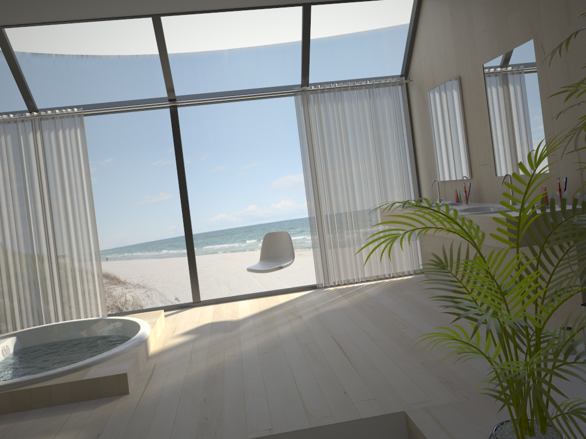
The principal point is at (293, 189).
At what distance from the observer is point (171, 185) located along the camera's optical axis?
49.5ft

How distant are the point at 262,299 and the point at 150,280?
34.6ft

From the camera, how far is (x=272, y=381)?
2880 mm

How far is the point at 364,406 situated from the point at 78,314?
346cm

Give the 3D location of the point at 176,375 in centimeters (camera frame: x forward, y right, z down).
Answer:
(318, -73, 117)

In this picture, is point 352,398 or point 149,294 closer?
point 352,398

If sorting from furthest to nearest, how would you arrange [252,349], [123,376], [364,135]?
[364,135] → [252,349] → [123,376]

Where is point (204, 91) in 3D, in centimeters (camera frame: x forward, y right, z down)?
(1535, -268, -297)

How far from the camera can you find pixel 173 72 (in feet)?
49.8

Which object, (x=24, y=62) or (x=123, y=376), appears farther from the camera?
(x=24, y=62)

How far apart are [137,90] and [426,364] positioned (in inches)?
540

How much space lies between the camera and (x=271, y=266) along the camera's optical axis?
187 inches

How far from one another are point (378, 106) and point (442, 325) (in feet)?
8.42

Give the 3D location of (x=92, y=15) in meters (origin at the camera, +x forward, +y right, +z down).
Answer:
(4.33, -1.71, -1.49)

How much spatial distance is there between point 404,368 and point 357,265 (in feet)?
7.88

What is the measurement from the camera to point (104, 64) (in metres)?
14.6

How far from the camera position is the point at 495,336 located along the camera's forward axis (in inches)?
125

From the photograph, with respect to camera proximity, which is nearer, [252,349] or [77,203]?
[252,349]

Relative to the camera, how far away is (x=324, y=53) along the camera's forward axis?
607 inches

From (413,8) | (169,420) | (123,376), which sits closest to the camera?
(169,420)

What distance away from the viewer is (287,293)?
5252mm

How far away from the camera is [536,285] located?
151cm

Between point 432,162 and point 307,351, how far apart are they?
2528 millimetres
